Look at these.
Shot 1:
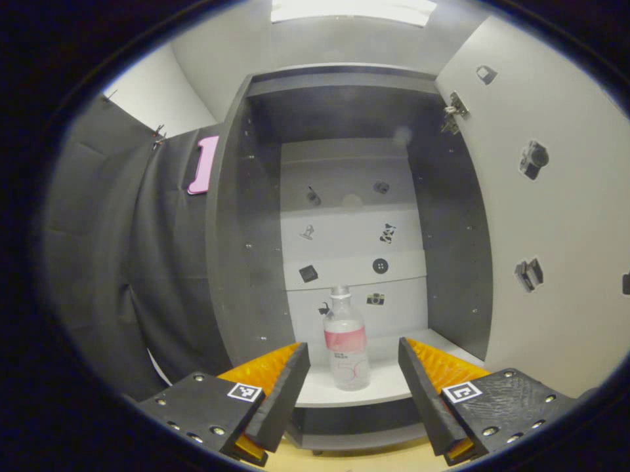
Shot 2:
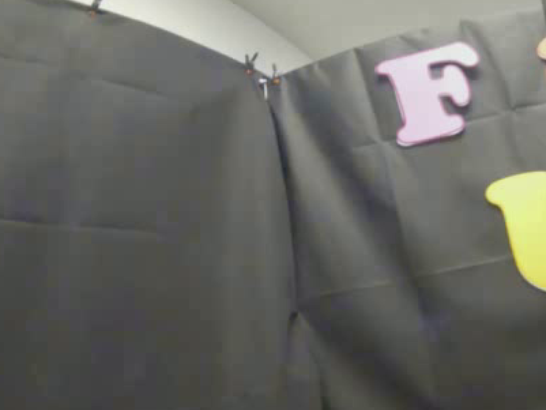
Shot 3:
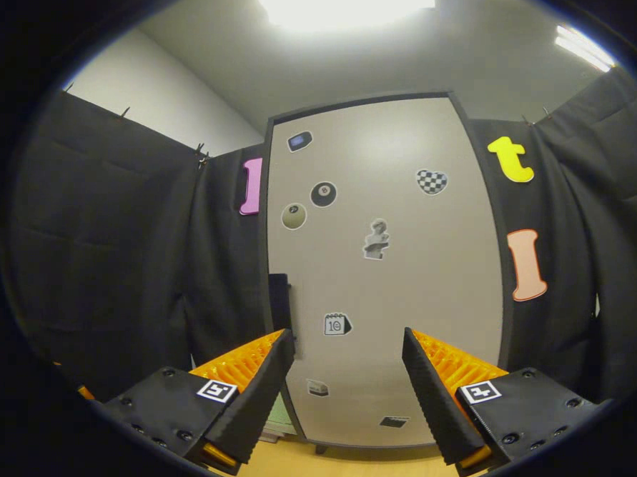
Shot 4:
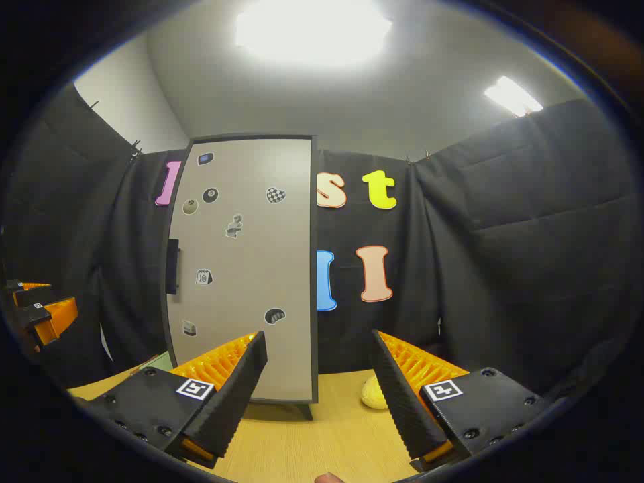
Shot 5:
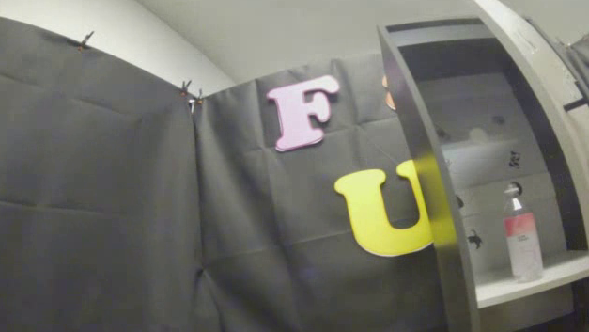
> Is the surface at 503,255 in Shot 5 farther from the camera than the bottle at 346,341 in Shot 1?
Yep.
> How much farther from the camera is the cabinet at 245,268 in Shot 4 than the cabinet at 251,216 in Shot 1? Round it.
8 cm.
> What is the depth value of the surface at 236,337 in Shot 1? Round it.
Approx. 24 cm.
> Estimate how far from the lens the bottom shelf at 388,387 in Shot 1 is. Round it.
Approx. 25 cm.
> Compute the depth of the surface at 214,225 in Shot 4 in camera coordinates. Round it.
Approx. 47 cm.
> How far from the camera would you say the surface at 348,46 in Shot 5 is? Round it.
Approx. 284 cm.
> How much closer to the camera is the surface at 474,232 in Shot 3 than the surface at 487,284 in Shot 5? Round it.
23 cm.
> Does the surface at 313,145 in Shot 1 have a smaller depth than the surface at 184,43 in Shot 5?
Yep.
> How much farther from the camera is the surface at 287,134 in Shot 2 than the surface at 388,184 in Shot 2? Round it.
Approx. 25 cm.
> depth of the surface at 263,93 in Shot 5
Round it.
Approx. 138 cm.
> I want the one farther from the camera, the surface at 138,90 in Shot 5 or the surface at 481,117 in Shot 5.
The surface at 138,90 in Shot 5.
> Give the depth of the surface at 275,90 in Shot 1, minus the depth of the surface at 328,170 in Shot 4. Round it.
-90 cm.
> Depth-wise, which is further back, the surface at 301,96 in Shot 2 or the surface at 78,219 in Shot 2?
The surface at 301,96 in Shot 2.
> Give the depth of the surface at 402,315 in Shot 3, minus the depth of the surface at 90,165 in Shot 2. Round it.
-56 cm.
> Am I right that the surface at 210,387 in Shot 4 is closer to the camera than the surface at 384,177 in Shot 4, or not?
Yep.
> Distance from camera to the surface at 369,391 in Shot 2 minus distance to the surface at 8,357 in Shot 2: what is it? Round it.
Approx. 41 cm.
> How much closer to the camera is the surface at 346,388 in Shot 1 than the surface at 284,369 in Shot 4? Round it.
14 cm.
